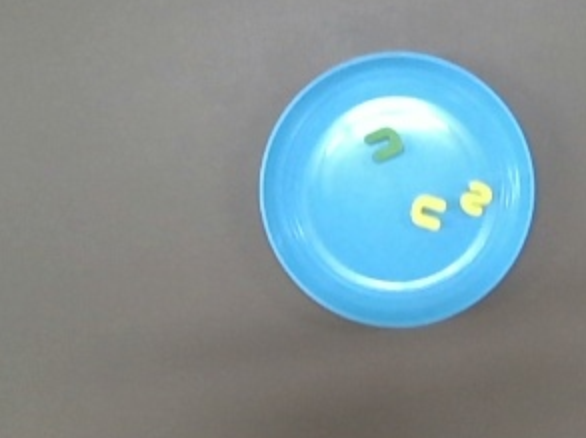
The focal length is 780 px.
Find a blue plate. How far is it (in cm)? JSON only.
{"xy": [397, 165], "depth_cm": 57.1}
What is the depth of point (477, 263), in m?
0.571
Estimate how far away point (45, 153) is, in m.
0.582
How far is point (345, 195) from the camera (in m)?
0.573
